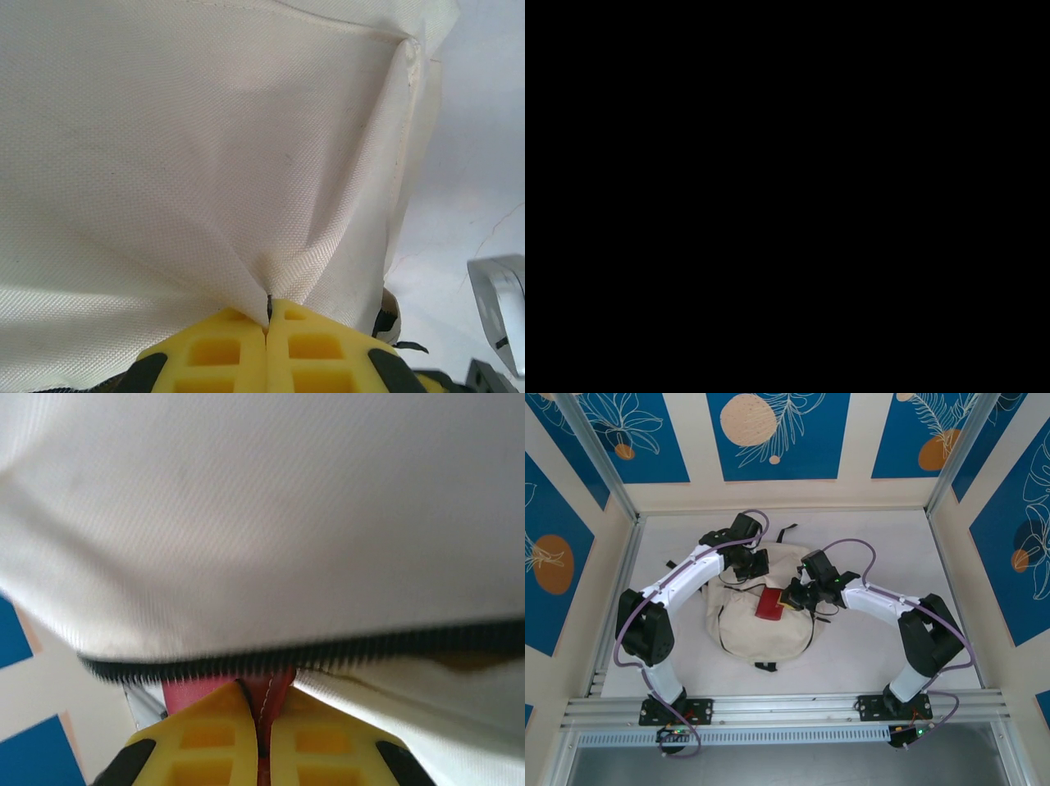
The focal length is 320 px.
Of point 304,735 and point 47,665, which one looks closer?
point 304,735

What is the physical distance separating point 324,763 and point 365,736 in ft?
0.038

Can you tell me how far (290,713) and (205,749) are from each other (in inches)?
0.87

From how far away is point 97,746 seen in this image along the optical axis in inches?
26.10

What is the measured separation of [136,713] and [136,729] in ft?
0.237

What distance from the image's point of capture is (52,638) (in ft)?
1.903

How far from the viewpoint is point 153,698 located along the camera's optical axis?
0.547m

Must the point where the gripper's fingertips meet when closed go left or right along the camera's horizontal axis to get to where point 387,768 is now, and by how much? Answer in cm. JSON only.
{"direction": "right", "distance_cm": 2.1}

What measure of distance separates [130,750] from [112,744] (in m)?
0.754

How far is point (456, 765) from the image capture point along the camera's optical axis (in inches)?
4.37

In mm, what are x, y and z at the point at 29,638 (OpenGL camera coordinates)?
(-402, -85, -555)

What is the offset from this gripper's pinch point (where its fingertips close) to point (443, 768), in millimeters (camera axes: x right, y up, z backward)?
(64, -30, -19)

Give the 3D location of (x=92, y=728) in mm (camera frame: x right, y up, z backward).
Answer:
(-346, -285, -654)

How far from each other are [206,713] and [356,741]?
0.033 metres

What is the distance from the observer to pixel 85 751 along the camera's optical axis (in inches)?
25.38

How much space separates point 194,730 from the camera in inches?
2.75

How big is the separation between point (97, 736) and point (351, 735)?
2.456 feet

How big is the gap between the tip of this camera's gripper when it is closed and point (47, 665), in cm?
63.3

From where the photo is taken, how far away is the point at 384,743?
0.063m

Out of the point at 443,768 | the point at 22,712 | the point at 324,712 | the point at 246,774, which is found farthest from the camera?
the point at 22,712

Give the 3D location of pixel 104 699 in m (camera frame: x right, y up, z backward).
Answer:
(-0.326, -0.230, -0.667)

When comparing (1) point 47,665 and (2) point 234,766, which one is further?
(1) point 47,665

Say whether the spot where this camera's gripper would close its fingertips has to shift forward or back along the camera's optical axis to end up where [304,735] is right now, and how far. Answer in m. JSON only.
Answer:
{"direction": "back", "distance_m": 0.023}

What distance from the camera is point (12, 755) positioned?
0.552 metres

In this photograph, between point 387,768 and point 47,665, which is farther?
point 47,665

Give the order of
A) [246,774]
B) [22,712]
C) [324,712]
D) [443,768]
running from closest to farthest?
1. [246,774]
2. [324,712]
3. [443,768]
4. [22,712]

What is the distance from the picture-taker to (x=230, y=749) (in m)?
0.061
